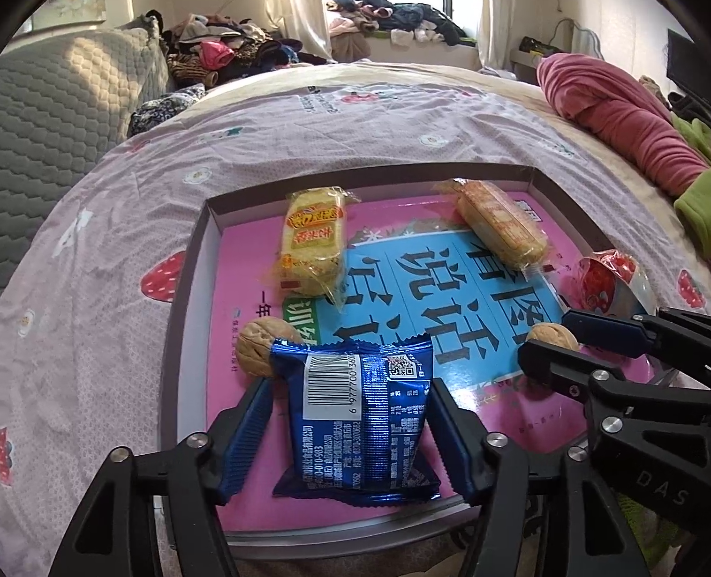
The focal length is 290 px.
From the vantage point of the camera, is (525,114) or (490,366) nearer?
(490,366)

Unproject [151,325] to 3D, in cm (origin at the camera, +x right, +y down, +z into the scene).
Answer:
(-14.0, 2.3, 16.1)

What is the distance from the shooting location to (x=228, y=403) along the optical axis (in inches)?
5.11

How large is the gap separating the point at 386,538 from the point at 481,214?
195 millimetres

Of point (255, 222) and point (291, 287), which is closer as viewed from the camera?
point (291, 287)

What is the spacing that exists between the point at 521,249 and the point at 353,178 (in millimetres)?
135

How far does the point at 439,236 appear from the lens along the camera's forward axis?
20.3 cm

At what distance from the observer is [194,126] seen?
42.8 cm

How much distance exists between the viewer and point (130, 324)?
6.34 inches

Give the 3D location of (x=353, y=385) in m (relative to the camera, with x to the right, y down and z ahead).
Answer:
(-0.001, 0.037, 0.106)

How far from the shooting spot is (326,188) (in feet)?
0.648

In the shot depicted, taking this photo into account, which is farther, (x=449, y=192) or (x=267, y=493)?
(x=449, y=192)

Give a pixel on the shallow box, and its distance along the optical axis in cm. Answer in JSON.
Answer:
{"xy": [191, 277], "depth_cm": 15.8}

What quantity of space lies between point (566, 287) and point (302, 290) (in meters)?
0.184

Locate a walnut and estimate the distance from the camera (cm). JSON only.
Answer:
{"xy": [262, 344], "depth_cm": 12.3}

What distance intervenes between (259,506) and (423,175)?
252 mm

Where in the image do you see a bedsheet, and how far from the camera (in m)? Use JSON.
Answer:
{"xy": [121, 220], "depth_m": 0.245}

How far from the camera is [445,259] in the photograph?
18.8 cm

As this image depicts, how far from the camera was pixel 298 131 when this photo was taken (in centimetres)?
33.1

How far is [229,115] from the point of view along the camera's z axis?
43.7 centimetres

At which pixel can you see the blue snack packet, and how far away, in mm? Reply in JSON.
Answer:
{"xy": [357, 419], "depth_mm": 100}
